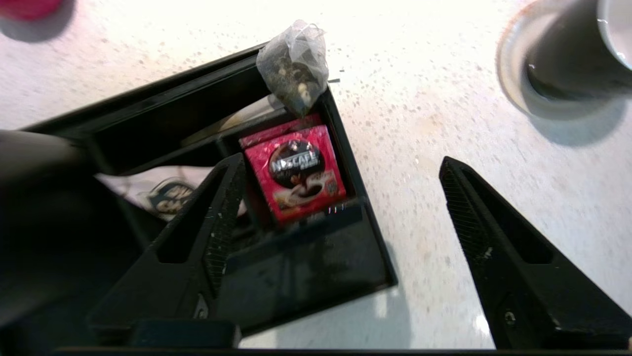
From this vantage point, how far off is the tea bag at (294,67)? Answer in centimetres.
19.1 cm
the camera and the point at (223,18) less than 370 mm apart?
Yes
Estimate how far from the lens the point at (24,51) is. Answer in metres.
0.296 m
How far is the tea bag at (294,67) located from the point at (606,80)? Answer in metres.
0.223 m
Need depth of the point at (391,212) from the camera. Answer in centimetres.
29.5 cm
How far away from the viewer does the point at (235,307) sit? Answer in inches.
11.1 in
